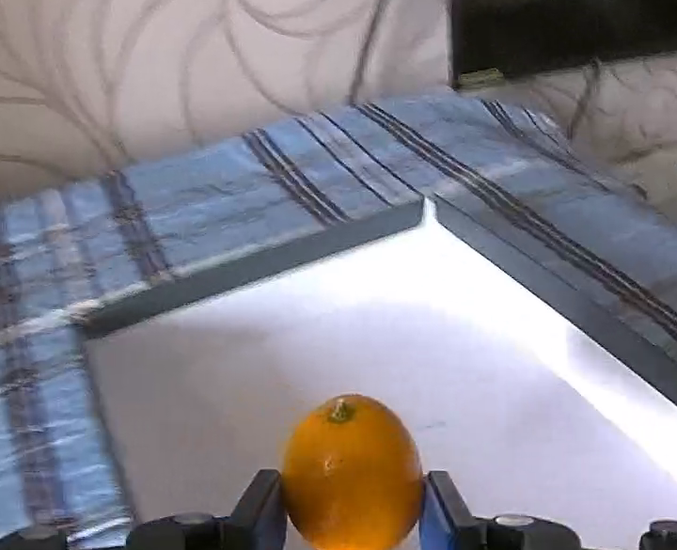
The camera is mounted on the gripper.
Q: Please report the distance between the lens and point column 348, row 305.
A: Roughly 315 millimeters from the viewpoint.
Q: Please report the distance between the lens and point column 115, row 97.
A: Roughly 557 millimeters from the viewpoint.
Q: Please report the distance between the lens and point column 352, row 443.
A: Roughly 129 millimeters from the viewpoint.
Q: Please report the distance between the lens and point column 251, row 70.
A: Roughly 597 millimeters from the viewpoint.
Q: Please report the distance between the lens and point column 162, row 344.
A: Roughly 289 millimeters from the viewpoint.
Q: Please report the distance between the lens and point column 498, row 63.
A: Roughly 601 millimeters from the viewpoint.
